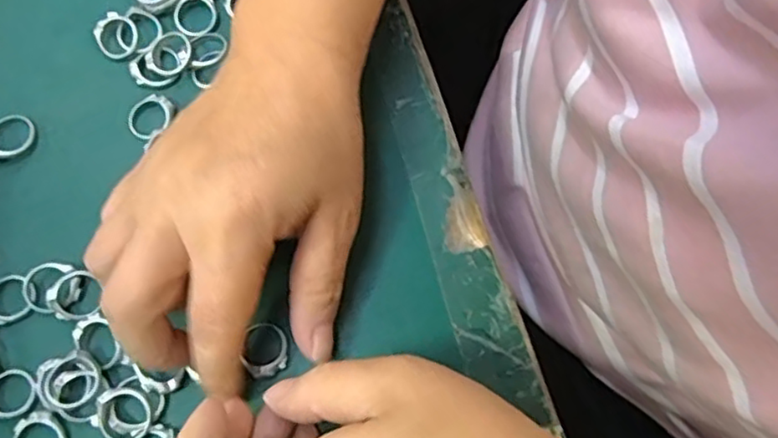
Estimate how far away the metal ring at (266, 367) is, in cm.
26.2
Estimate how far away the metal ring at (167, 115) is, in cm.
29.5
